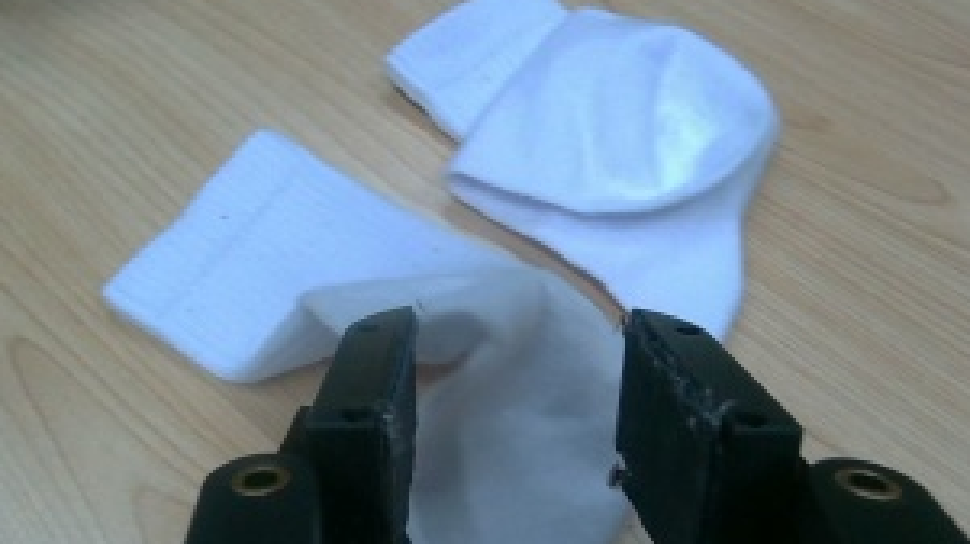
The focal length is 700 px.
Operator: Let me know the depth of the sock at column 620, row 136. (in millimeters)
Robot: 200 mm
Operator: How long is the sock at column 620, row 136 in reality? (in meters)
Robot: 0.115 m
